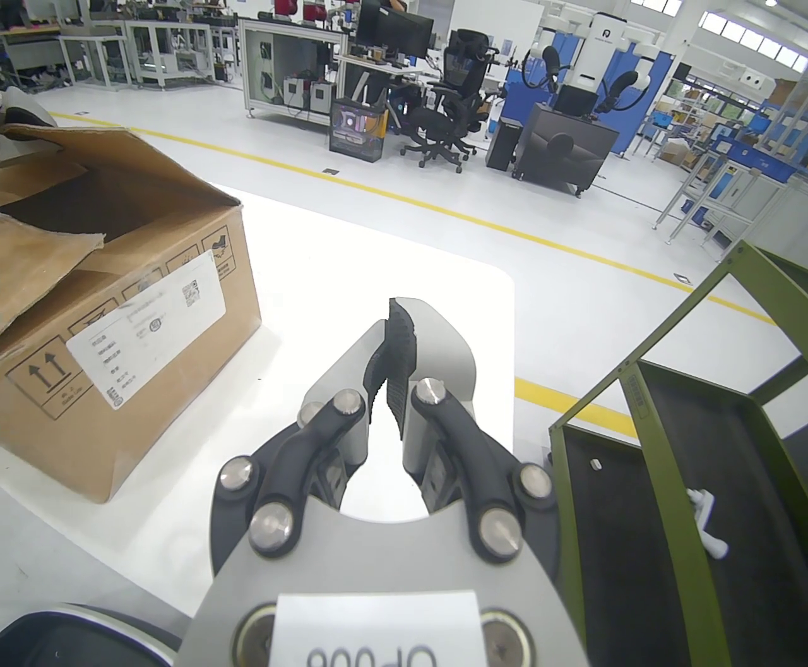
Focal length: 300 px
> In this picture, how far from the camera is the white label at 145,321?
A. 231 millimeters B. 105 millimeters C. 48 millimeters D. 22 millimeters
A. 231 millimeters
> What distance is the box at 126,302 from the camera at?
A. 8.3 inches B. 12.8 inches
A. 8.3 inches
